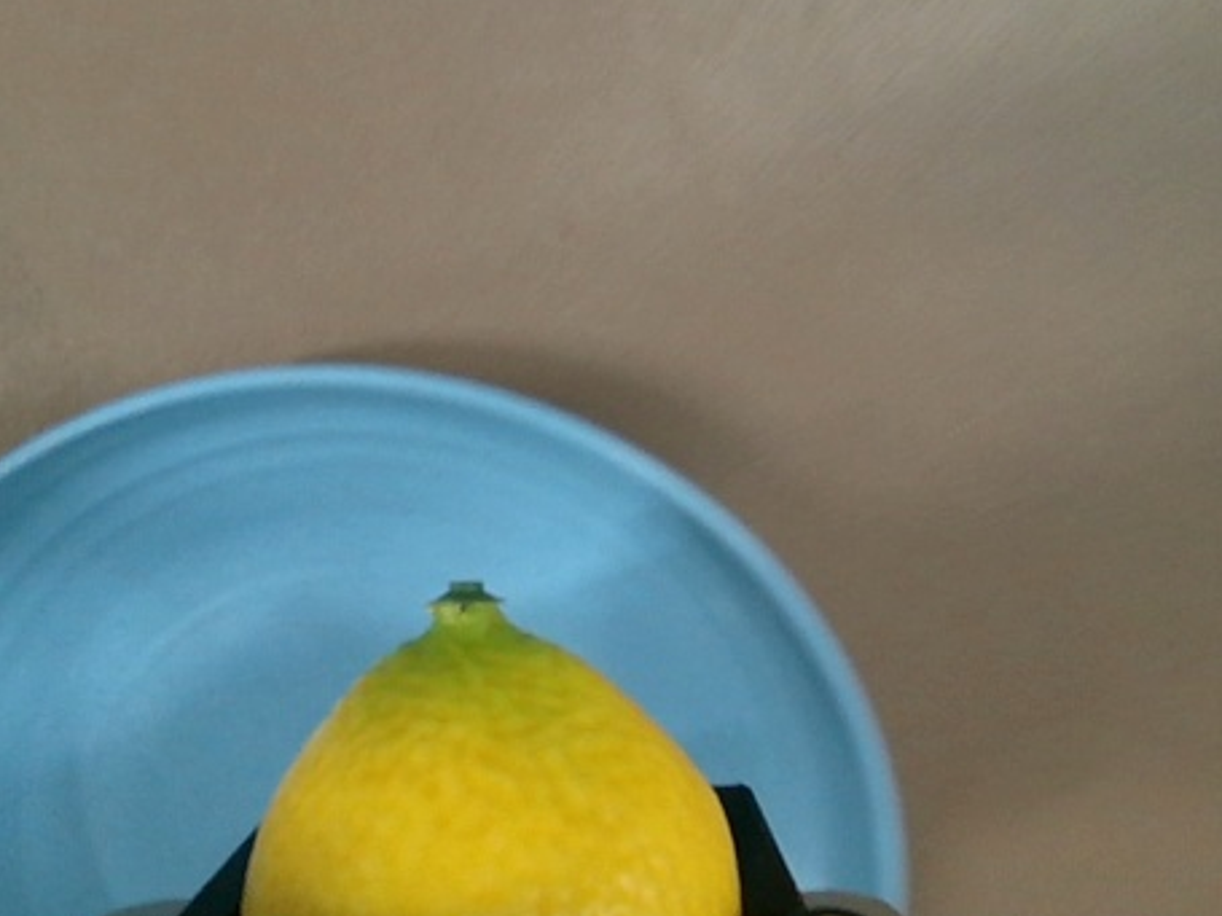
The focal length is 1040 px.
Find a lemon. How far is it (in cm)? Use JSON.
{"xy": [492, 890], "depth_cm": 10.2}
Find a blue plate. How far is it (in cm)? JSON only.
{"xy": [63, 702], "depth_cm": 19.1}
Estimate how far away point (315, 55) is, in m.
0.183
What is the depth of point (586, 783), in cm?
11.1
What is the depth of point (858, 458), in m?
0.198
